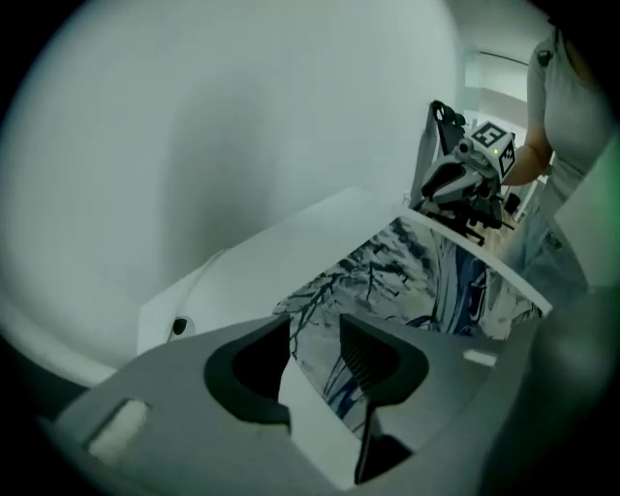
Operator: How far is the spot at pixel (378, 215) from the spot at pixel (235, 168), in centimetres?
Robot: 30.1 centimetres
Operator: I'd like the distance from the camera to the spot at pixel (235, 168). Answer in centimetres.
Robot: 24.1 centimetres
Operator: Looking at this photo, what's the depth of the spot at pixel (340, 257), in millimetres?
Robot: 222 millimetres
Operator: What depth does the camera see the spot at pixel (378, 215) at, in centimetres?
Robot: 28.9 centimetres
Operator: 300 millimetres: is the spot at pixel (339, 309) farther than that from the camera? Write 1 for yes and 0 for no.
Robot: 0
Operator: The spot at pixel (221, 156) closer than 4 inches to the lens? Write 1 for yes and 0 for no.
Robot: 0
